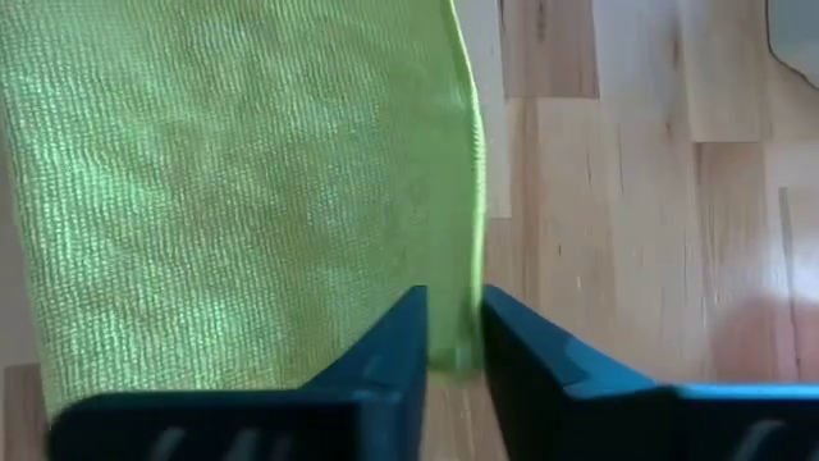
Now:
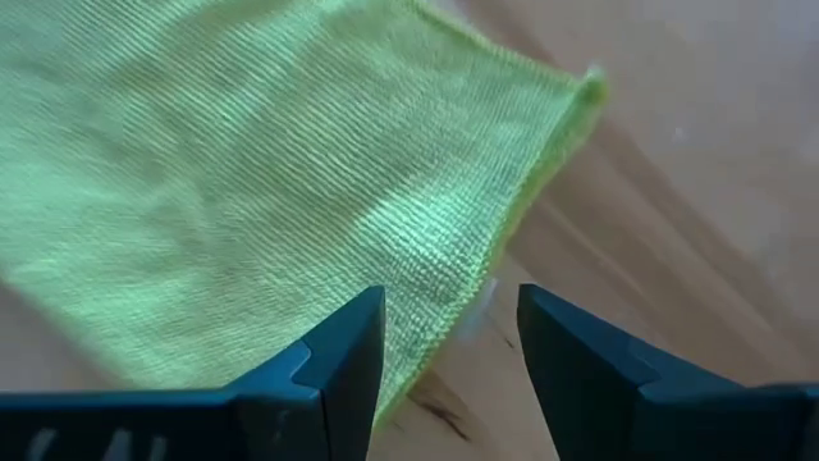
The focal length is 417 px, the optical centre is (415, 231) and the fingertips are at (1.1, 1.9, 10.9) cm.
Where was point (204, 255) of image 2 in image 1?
[185, 191]
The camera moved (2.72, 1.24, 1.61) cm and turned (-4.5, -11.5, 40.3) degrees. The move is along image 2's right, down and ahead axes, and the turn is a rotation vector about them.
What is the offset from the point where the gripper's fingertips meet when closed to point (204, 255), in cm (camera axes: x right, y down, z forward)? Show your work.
In image 1: (185, 191)
Lens distortion: small
Without the rotation = (185, 191) rotated by (4.5, 11.5, -40.3) degrees = (294, 284)
Shift in x = 294 − 204 = 90 px
Pixels from centre = 294 − 415 = -121 px
Depth = (focal length × move right − pixels from centre × move ahead) ÷ shift = (417 × 2.72 − (-121) × 1.61) ÷ 90 = (1134.24 − (-194.81)) ÷ 90 = 1329.05 ÷ 90 = 14.8 cm
Right of the camera = (x − centre x) × depth ÷ focal length = (204 − 415) × 14.8 ÷ 417 = -7.5 cm
Down from the camera = (y − centre y) × depth ÷ focal length = (255 − 231) × 14.8 ÷ 417 = 0.9 cm
Offset = (right, down, depth) − fingertips = (-7.5, 0.9, 14.8) − (1.1, 1.9, 10.9) = (-8.6, -1.0, 3.9) cm
Is that point where the fingertips would close? no
